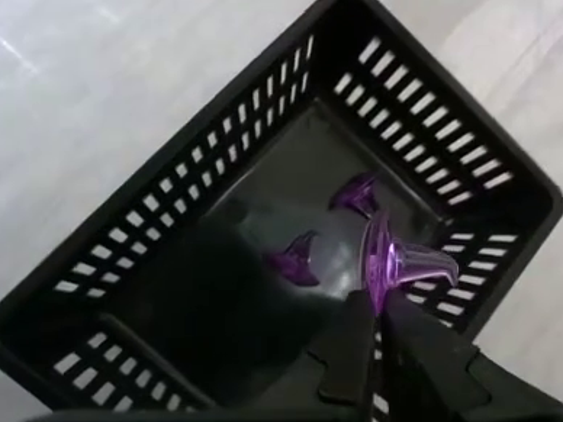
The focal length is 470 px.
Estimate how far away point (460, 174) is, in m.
0.188
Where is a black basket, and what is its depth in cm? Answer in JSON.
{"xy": [106, 334], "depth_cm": 16.7}
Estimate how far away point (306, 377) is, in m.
0.066
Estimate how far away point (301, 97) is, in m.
0.192
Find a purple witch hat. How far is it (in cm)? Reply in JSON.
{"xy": [290, 261], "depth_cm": 19.3}
